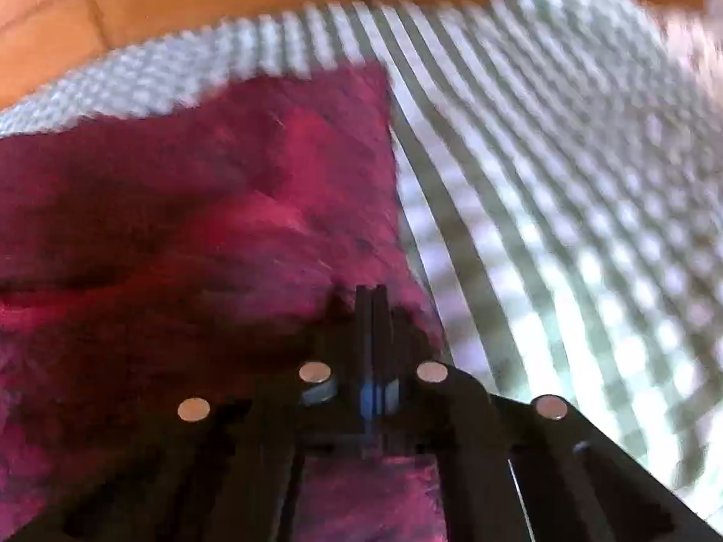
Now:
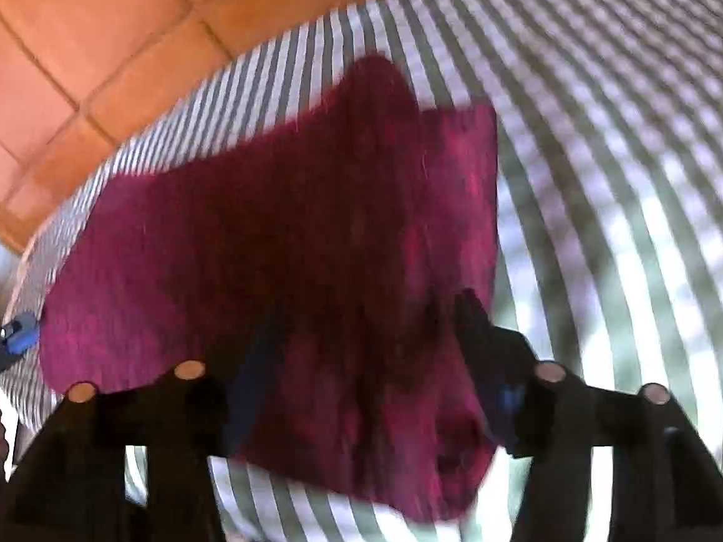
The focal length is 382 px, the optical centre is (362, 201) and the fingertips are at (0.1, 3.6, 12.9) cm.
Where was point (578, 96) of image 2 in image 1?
[487, 170]
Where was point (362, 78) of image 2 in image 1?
[242, 93]
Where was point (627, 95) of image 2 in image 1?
[542, 177]
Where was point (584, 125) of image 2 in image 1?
[493, 204]
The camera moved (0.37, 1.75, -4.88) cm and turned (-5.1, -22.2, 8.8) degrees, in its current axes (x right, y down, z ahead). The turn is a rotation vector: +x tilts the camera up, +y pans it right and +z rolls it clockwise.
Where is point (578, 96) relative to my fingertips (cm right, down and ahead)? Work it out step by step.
Match in image 1: (487, 170)
Lens distortion: too large to triangulate
Estimated depth ≈ 23.2 cm
Right of the camera ≈ 15.3 cm
Down from the camera ≈ -7.4 cm
From the fingertips = (right, down, depth) − fingertips = (15.3, -7.4, 23.2) − (0.1, 3.6, 12.9) = (15.2, -11.0, 10.3) cm
Between the fingers? no
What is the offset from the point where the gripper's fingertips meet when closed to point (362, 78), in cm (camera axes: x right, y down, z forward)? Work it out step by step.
Match in image 1: (242, 93)
Lens distortion: too large to triangulate
Estimated depth ≈ 28.0 cm
Right of the camera ≈ 0.1 cm
Down from the camera ≈ -9.3 cm
From the fingertips = (right, down, depth) − fingertips = (0.1, -9.3, 28.0) − (0.1, 3.6, 12.9) = (0.0, -12.9, 15.1) cm
Between the fingers? no
